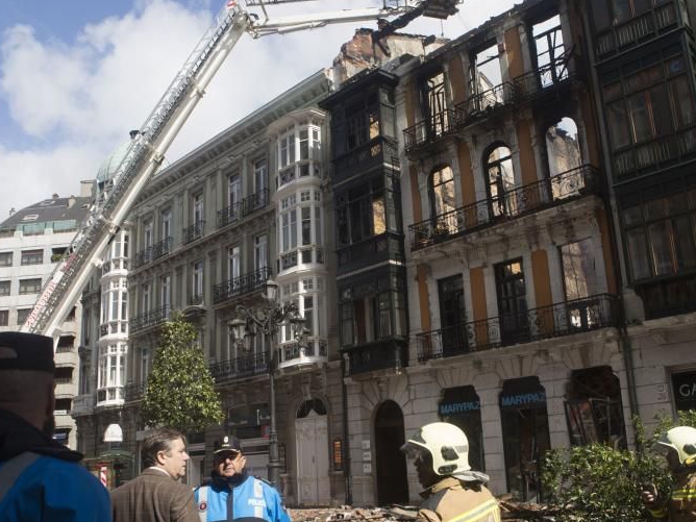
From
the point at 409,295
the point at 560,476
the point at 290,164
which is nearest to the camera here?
the point at 560,476

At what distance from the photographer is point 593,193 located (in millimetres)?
20259

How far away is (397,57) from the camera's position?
31.5 meters

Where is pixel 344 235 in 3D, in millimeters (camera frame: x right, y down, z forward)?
(-130, -959, 27758)

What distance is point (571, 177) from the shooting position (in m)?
21.4

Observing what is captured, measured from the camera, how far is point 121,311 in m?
40.6

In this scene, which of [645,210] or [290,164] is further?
[290,164]

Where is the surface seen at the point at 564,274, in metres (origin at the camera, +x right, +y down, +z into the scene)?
(6.43, 0.40, 21.06)

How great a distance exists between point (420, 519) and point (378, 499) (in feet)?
72.7

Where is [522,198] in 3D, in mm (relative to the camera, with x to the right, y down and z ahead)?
(5466, -1952, 22304)

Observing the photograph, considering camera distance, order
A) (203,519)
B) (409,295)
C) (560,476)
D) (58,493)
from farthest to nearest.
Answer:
(409,295) > (560,476) > (203,519) > (58,493)

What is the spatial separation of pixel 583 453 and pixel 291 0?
68.4 feet

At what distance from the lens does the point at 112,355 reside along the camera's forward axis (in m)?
39.4

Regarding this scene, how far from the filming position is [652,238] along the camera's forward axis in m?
18.9

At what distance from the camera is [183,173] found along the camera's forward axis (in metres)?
38.7

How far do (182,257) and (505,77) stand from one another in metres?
20.0

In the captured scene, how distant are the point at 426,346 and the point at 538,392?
177 inches

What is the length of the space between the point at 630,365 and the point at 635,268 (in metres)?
2.62

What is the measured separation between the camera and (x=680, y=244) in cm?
1834

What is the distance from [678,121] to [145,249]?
29679mm

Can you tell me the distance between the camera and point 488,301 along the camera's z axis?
2275 centimetres

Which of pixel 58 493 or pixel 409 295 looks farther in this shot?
pixel 409 295

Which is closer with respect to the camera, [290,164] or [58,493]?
[58,493]
